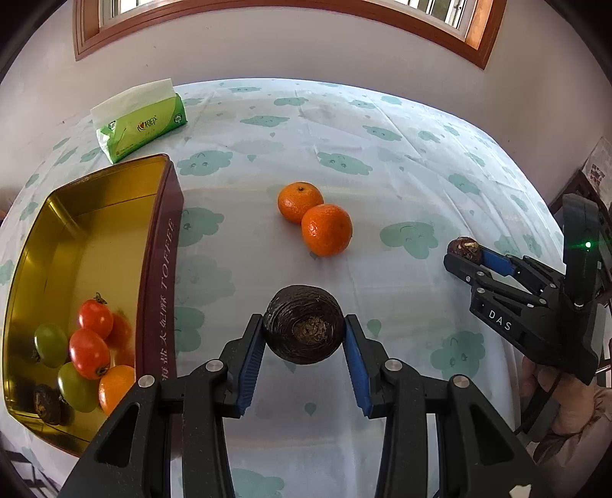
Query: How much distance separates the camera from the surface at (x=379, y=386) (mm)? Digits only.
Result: 67
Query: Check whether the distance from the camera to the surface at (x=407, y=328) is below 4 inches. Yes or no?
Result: no
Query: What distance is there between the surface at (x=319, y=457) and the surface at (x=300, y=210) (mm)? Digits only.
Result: 183
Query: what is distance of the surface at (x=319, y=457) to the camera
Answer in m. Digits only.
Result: 0.110
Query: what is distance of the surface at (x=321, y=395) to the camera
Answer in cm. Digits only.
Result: 13.4
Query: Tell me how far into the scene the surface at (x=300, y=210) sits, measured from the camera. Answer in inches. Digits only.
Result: 7.4
